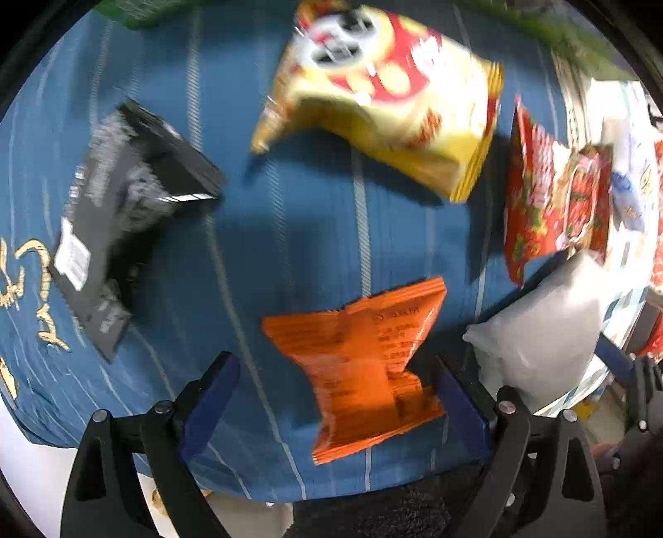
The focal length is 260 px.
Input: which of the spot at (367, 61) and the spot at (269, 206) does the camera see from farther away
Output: the spot at (269, 206)
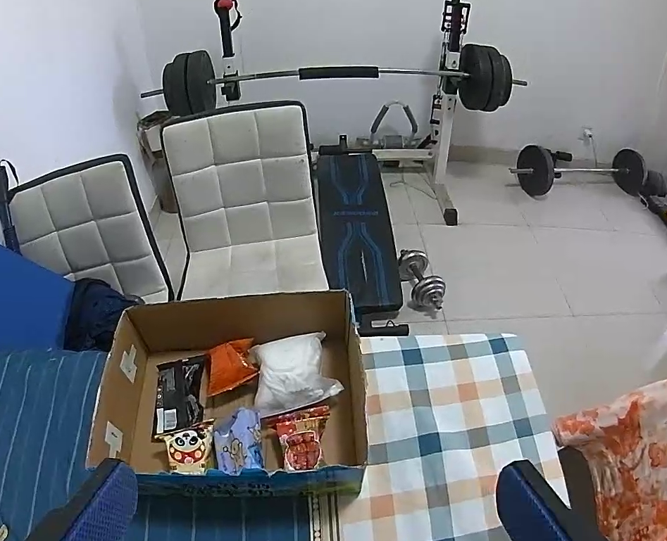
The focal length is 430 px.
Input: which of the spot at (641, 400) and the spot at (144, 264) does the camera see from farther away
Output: the spot at (144, 264)
